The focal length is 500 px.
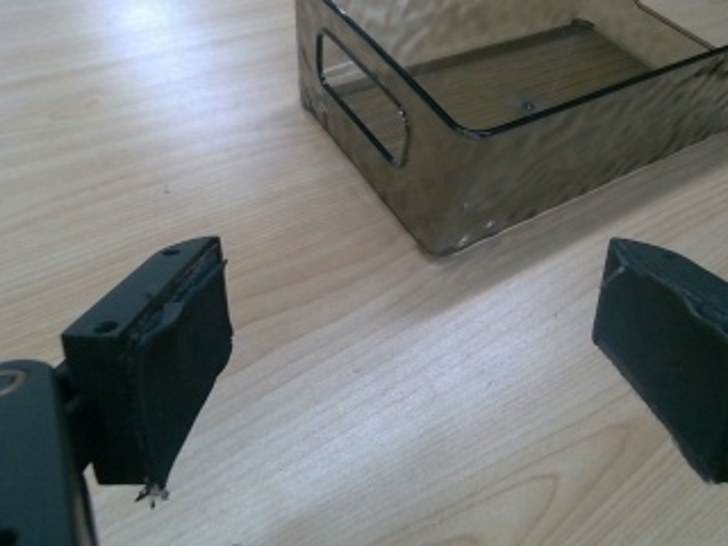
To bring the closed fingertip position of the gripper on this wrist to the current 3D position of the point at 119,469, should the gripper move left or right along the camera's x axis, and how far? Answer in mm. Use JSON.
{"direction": "left", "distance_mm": 46}

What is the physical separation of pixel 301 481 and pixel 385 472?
3.0 cm

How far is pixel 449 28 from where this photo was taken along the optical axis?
332mm

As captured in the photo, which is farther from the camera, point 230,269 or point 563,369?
point 230,269

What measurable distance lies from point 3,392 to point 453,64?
0.333 meters

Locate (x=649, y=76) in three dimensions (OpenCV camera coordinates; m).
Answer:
(0.125, -0.086, 0.209)

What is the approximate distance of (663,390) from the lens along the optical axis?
8.6 centimetres

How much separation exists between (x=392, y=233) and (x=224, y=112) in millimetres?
131

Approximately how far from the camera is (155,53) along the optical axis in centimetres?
32.5

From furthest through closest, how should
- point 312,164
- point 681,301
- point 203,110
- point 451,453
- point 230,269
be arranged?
point 203,110 > point 312,164 > point 230,269 > point 451,453 > point 681,301

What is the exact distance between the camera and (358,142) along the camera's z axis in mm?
253

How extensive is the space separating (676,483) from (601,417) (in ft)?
0.111

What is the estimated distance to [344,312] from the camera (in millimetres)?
218

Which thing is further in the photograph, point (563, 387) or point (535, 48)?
point (535, 48)

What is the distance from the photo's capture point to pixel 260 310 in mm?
216

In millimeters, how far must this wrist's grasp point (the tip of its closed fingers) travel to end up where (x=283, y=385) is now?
109

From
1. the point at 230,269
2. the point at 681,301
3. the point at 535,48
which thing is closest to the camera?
the point at 681,301

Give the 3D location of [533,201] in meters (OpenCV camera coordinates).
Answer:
(0.084, -0.036, 0.242)

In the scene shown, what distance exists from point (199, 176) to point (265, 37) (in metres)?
0.140

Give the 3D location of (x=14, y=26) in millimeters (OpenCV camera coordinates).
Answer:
(-230, -163, 333)

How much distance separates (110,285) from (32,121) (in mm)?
129

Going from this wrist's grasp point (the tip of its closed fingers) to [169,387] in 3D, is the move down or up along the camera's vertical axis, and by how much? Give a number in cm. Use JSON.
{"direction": "down", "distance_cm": 2.3}

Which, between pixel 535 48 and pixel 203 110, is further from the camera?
pixel 535 48

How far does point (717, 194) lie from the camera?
0.918ft

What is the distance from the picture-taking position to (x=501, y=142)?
0.611 feet

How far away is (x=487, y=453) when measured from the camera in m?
0.184

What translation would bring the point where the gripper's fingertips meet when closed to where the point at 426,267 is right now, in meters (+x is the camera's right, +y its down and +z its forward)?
(0.021, 0.002, 0.127)
